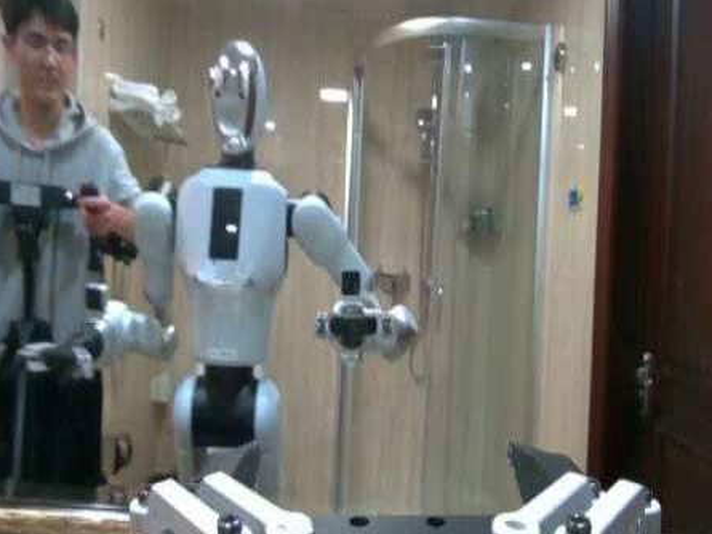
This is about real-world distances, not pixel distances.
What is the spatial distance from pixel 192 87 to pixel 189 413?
165.0 centimetres

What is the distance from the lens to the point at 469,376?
2.242m

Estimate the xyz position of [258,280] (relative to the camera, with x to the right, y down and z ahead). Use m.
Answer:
(-0.201, 0.019, 1.066)

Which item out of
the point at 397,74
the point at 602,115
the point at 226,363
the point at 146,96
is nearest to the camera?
the point at 226,363

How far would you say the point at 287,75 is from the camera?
2.430 meters

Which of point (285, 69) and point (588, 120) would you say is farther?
point (285, 69)

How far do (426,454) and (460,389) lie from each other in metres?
0.261

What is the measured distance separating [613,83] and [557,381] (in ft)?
2.289

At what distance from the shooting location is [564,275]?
1654 mm

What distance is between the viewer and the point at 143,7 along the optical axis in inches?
81.76

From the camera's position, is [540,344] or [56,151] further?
[540,344]

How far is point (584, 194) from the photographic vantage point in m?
1.564

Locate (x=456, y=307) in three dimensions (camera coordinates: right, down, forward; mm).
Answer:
(446, 131, 2269)

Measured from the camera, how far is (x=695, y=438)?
3.631ft

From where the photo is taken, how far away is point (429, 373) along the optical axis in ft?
7.474

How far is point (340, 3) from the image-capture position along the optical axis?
7.782 ft

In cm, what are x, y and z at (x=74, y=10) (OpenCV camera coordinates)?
(-68.7, -47.1, 126.3)

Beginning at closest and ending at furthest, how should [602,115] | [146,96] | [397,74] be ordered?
1. [602,115]
2. [146,96]
3. [397,74]

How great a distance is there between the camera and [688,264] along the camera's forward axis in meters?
1.153

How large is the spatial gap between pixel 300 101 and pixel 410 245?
72.5 centimetres

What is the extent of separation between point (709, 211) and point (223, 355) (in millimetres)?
1067

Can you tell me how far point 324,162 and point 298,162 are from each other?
12.1 centimetres
